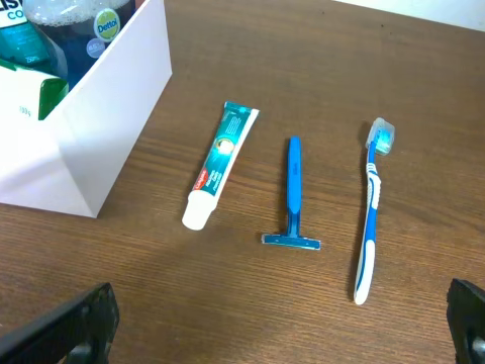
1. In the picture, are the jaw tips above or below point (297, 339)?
The jaw tips appear above point (297, 339) in the picture.
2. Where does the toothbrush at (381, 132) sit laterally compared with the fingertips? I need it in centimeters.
Maybe 10.3 centimeters right.
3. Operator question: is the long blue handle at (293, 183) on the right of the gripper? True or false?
true
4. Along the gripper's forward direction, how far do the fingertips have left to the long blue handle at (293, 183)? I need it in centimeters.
Something like 16.8 centimeters.
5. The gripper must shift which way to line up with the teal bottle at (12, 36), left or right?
left
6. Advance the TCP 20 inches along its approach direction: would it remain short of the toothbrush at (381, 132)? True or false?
false
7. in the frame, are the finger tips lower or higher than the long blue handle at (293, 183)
The finger tips are lower in the frame.
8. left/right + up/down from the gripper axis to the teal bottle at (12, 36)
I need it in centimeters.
The in-plane displacement from the gripper axis to the teal bottle at (12, 36) amounts to 20.7 centimeters left and 6.8 centimeters up.
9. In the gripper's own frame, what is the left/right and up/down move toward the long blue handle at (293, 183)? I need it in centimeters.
It's 1.5 centimeters right and 4.0 centimeters down in the gripper's frame.
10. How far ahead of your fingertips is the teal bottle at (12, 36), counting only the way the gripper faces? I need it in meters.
Around 0.205 meters to go.
